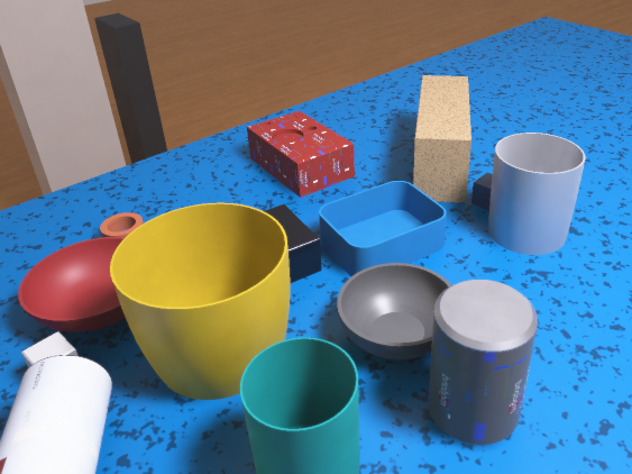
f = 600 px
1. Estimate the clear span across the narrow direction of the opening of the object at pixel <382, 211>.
Roughly 9.2 cm.
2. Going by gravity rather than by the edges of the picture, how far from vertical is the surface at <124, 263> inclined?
Roughly 1 deg.
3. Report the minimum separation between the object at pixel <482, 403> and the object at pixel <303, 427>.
Roughly 6.5 cm.
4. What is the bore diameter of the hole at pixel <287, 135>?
Roughly 4.3 cm.
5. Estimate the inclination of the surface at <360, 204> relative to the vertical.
Roughly 0 deg.
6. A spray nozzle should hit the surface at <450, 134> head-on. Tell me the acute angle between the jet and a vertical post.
Roughly 2 deg.
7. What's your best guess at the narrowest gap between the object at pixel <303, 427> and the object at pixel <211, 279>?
Roughly 4.0 cm.
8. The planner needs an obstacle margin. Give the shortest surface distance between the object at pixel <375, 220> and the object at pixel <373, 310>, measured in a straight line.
Roughly 2.8 cm.
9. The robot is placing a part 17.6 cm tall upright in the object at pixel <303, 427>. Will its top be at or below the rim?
No.
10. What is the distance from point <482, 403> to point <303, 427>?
Roughly 14.5 cm.
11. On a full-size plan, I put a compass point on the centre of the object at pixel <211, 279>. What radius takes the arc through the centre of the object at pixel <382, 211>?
Roughly 22.3 cm.
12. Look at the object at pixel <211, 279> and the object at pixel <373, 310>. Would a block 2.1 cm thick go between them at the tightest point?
Yes.
